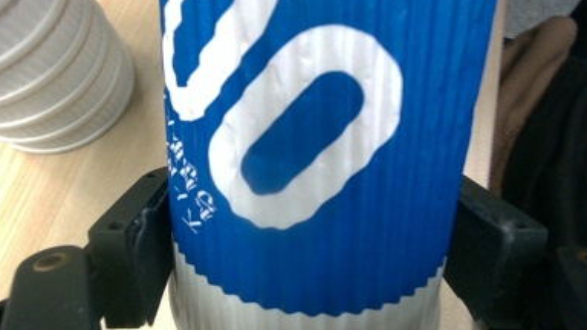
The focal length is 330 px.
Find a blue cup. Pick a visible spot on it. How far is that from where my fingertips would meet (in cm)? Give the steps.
Where the fingertips would meet: pixel (295, 185), depth: about 11.4 cm
Blue cup: pixel (309, 147), depth: about 4.6 cm
Ahead = object depth - fingertip depth = 4.6 - 11.4 = -6.8 cm
Right of the fingertips: about -0.4 cm
Down from the fingertips: about -1.0 cm
Total distance = sqrt(ahead^2 + right^2 + down^2) = sqrt((-6.8)^2 + (-0.4)^2 + (-1.0)^2) = 6.9 cm
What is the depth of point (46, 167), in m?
0.162
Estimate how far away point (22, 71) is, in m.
0.114
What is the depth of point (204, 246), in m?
0.056
